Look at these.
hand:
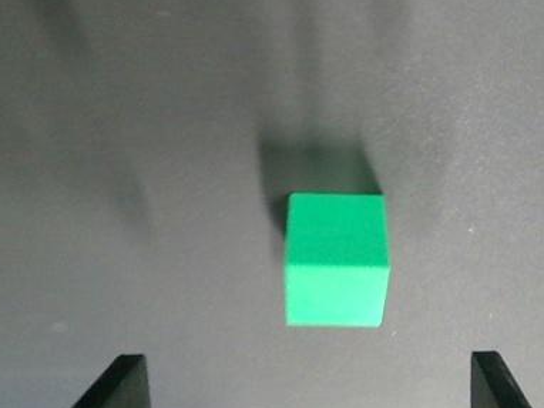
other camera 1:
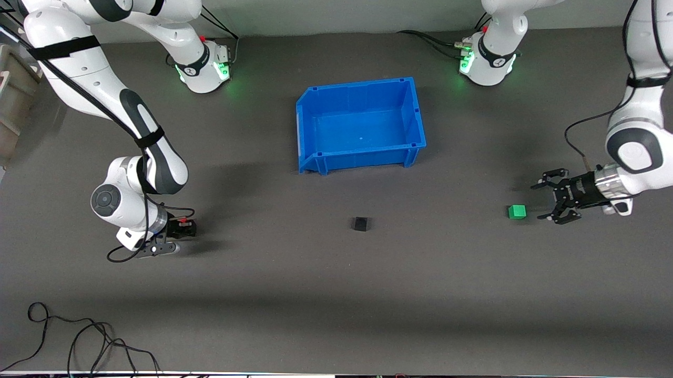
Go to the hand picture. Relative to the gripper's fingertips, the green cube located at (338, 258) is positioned 0.8 cm to the right, 3.4 cm up and 2.2 cm forward.
